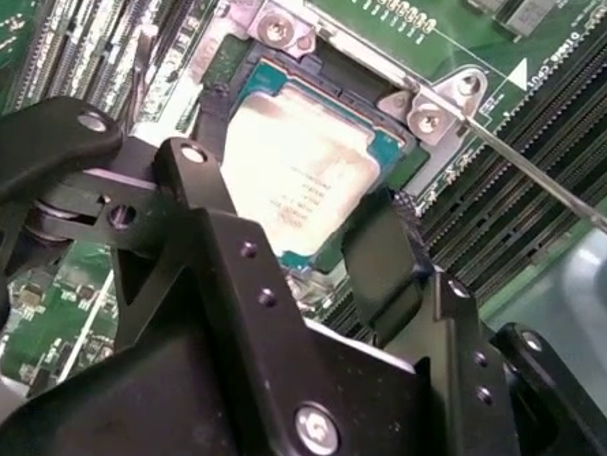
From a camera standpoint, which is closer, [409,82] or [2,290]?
[2,290]

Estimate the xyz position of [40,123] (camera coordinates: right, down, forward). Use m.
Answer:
(-0.046, -0.018, 0.090)

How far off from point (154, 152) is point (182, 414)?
64mm

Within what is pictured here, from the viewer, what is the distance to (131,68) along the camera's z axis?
137 mm

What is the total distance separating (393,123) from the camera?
0.15m

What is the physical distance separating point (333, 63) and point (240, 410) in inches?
3.91

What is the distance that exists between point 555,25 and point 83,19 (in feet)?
0.38

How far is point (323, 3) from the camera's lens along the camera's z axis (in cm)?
13.1

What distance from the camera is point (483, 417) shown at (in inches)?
3.34

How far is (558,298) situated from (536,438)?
7.7 centimetres

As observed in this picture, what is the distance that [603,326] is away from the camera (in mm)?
158

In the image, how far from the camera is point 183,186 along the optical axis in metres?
0.10

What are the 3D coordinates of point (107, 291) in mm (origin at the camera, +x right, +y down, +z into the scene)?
(-69, 22, 185)

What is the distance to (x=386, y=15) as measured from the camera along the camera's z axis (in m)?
0.13

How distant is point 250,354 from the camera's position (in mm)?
68

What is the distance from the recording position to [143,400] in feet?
0.20

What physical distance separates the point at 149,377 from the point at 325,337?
1.28 inches

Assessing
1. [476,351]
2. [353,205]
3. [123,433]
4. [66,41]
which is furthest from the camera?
[353,205]

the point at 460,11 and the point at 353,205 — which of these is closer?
the point at 460,11

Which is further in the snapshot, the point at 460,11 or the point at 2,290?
the point at 460,11

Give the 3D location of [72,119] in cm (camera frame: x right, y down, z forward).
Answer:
(-4.2, -2.0, 9.6)

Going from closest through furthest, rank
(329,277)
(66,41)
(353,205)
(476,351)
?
(476,351) < (66,41) < (353,205) < (329,277)

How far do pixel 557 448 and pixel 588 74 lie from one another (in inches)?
3.60
